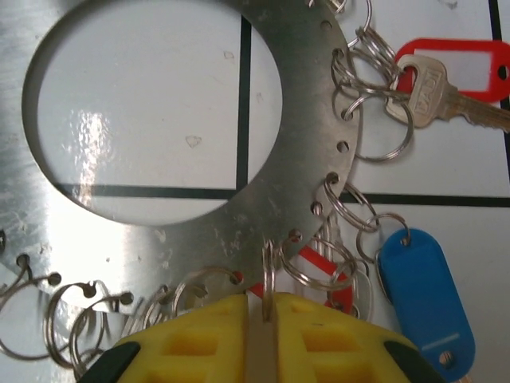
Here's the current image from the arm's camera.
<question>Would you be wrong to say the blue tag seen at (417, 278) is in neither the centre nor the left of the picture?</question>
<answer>No.</answer>
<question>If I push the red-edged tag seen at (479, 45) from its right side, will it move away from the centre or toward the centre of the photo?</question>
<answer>Toward the centre.</answer>
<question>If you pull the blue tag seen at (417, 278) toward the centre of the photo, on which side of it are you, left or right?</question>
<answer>Left.</answer>
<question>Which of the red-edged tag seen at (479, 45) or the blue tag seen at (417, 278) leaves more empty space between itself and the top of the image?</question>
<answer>The blue tag.</answer>
